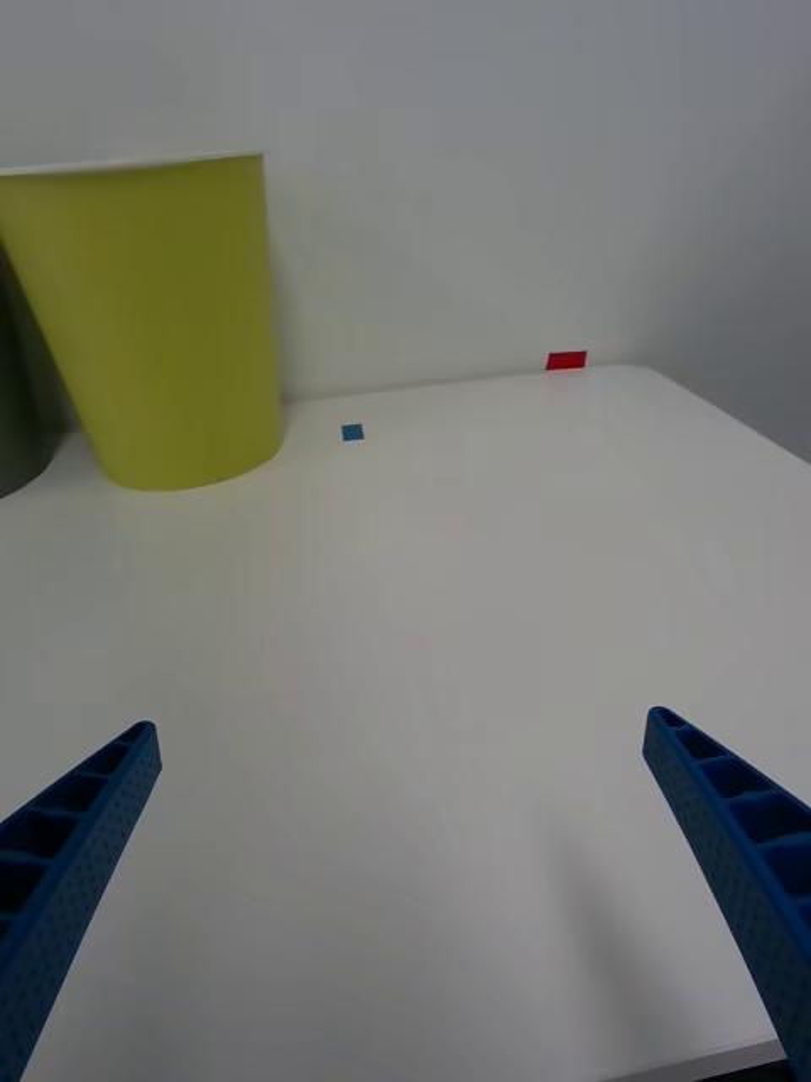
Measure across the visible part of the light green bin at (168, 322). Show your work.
True size: about 23.3 cm
Opposite edges: (128, 166), (152, 490)
Size in the image = sqrt((152 - 128)^2 + (490 - 166)^2) = 325 px
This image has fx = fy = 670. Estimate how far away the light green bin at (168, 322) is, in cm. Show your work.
Distance = focal length * true size / size in the image = 670 * 23.3 / 325 = 48.0 cm
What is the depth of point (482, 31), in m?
0.55
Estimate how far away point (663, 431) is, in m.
0.56
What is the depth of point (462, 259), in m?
0.64
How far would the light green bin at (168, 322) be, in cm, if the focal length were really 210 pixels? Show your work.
Distance = focal length * true size / size in the image = 210 * 23.3 / 325 = 15.1 cm
